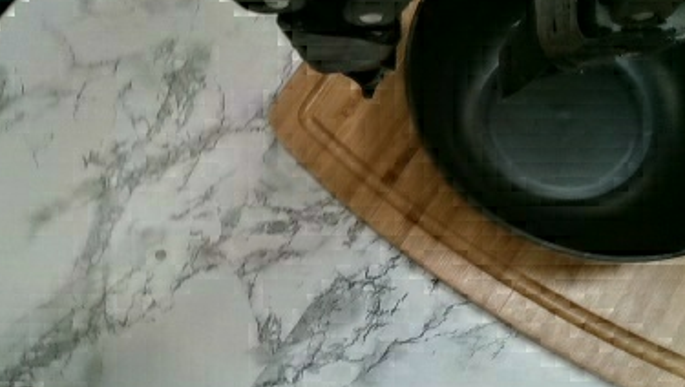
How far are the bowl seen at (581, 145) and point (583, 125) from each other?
1.2 centimetres
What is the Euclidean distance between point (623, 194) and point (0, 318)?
35.7 centimetres
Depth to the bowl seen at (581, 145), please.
30.0 centimetres
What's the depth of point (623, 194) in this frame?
28.8 centimetres
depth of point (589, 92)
30.8 centimetres
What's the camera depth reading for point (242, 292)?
32.1 centimetres
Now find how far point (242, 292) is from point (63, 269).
11.2 centimetres
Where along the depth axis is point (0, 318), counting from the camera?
33.6 centimetres
